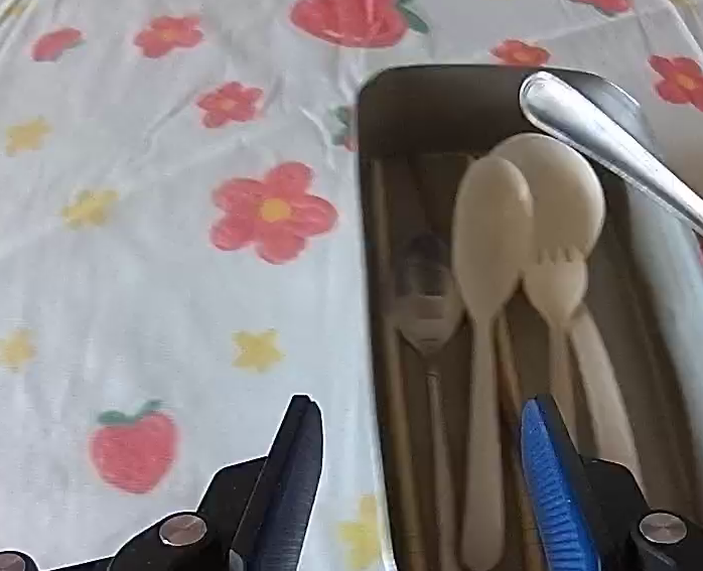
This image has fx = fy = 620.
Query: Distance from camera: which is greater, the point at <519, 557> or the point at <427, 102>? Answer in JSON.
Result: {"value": "point at <427, 102>"}
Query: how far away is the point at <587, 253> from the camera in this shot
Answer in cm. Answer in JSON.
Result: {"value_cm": 23.4}
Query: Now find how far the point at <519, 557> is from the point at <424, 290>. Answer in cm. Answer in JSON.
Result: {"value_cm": 10.4}
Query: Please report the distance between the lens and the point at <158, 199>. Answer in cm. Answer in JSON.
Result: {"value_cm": 27.3}
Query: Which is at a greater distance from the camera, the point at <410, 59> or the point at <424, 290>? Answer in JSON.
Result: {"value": "point at <410, 59>"}
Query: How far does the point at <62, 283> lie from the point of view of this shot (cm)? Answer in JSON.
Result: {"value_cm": 25.0}
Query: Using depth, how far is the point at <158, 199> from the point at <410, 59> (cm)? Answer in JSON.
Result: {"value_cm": 15.6}
